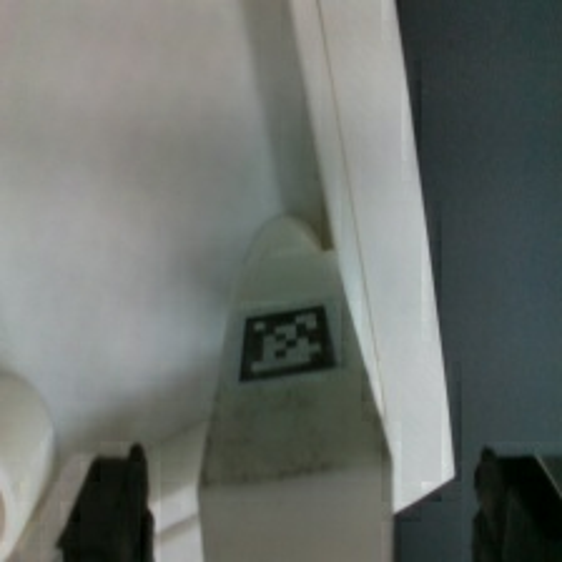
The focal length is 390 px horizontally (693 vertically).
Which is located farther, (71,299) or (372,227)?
(71,299)

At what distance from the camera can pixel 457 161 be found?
0.495 feet

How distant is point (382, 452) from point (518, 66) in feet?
0.402

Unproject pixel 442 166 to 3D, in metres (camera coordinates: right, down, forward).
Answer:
(0.060, -0.023, 0.151)

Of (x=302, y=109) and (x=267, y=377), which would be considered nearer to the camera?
(x=267, y=377)

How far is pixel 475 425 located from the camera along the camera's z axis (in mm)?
170

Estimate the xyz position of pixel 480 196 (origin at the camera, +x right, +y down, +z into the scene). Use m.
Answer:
(0.075, -0.017, 0.154)

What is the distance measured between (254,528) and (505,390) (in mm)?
141

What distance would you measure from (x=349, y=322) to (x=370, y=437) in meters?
0.030

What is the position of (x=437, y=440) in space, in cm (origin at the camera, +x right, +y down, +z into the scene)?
(5.3, 3.2, 13.9)

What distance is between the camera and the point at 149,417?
0.160 metres

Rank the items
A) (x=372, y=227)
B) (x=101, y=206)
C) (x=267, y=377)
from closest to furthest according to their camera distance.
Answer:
(x=267, y=377) < (x=372, y=227) < (x=101, y=206)

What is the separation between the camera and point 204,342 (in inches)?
6.15

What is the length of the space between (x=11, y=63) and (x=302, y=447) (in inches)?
5.25

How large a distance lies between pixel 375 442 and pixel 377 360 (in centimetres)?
6.8

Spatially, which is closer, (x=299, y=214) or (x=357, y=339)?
(x=357, y=339)

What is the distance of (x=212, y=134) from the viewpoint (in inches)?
5.66

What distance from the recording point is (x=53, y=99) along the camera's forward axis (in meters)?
0.140

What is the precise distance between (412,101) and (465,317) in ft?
0.179

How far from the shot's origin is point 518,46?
14.5 cm

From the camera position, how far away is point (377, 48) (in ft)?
0.381

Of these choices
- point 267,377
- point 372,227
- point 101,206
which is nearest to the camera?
point 267,377

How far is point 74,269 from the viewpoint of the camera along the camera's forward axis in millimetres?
150
